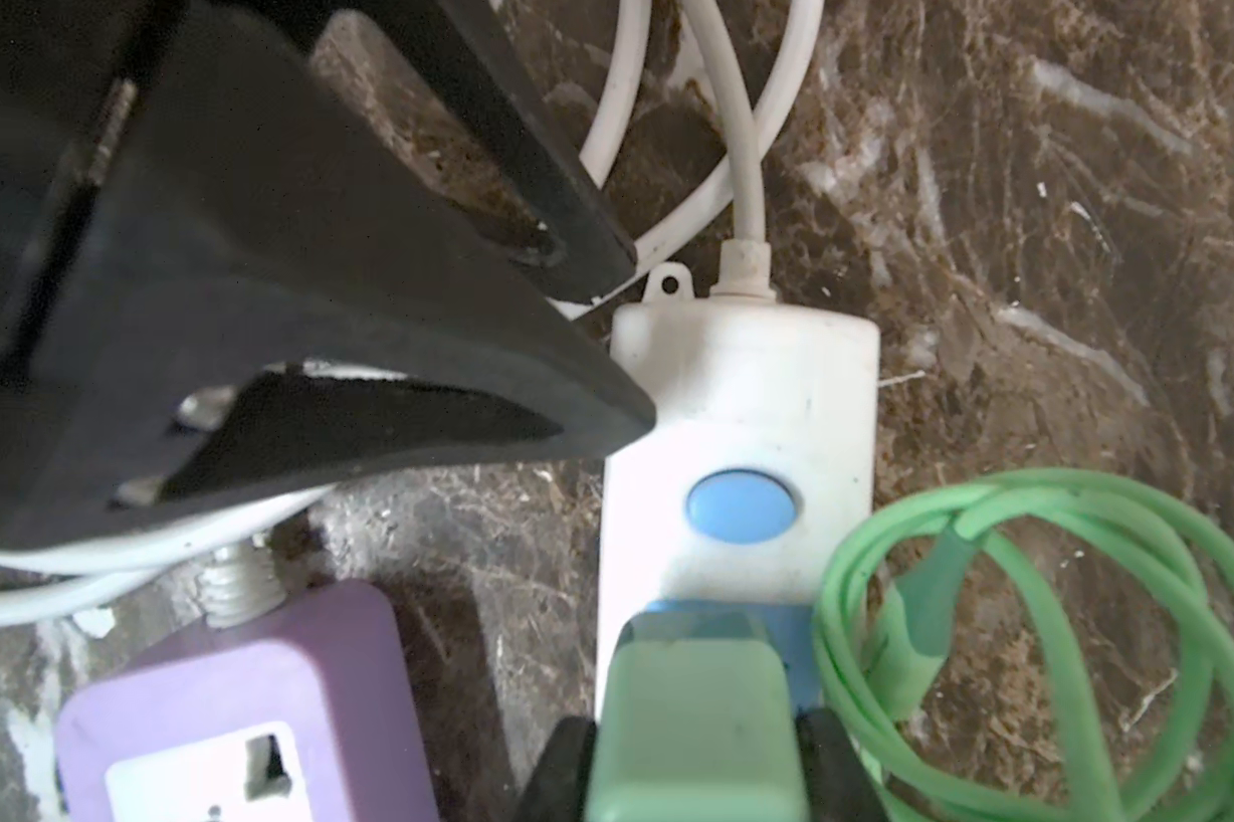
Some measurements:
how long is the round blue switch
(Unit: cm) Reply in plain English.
My estimate is 2.1 cm.
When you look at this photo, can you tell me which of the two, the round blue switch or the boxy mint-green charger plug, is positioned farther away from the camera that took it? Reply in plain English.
Probably the round blue switch.
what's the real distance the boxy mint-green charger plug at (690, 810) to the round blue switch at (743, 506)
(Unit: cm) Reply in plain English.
approx 5.6 cm
